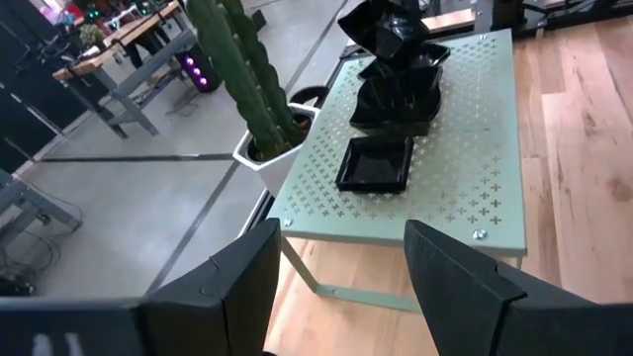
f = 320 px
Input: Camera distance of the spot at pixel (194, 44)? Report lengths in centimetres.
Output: That's 326.2 centimetres.
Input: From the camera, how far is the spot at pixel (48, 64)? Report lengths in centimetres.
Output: The depth is 309.1 centimetres.
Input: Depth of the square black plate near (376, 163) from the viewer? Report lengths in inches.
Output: 12.0 inches, roughly.
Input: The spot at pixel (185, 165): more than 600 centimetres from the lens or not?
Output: no
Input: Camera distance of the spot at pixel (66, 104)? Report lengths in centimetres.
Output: It's 405.4 centimetres away.
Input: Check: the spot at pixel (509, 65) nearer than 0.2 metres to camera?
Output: no
